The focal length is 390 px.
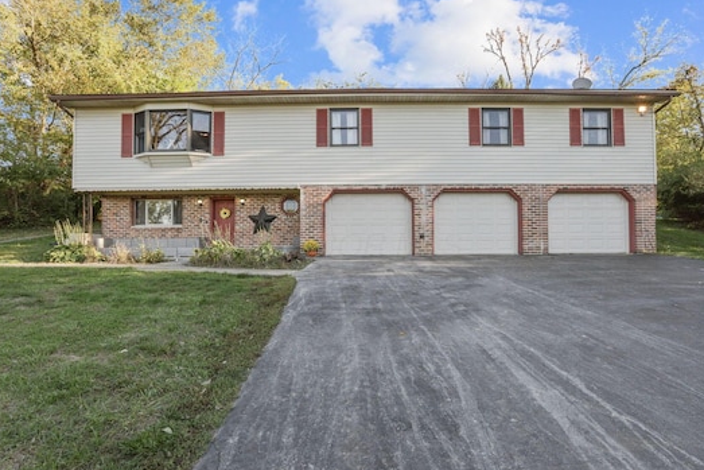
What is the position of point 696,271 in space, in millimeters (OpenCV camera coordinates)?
(7297, 771, 7817)

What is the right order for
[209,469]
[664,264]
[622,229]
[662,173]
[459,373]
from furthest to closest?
[662,173] > [622,229] > [664,264] > [459,373] > [209,469]

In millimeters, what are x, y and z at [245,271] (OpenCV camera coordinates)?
(-2355, 823, 8888)

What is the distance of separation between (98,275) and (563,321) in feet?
26.7

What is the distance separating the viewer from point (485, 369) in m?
3.13

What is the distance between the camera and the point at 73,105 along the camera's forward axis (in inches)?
518

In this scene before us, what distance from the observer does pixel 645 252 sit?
1155cm

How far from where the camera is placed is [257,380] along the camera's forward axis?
3092 millimetres

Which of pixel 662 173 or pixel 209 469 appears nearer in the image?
pixel 209 469

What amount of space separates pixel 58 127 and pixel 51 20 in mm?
4999

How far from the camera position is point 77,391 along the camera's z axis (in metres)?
2.77

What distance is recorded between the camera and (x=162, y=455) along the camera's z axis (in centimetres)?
206

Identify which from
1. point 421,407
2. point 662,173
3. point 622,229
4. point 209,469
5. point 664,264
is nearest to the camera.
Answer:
point 209,469

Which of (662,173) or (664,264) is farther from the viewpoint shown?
(662,173)

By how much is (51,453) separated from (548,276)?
769 centimetres

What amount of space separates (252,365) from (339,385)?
869mm

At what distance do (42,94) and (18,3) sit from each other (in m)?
4.68

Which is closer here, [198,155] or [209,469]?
[209,469]

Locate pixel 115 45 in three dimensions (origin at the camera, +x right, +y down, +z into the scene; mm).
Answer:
(-11538, -9270, 20153)

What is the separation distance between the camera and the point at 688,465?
1.85m

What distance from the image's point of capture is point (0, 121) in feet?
62.1

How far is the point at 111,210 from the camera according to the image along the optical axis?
13.6 meters

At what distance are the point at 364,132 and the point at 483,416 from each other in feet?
35.9
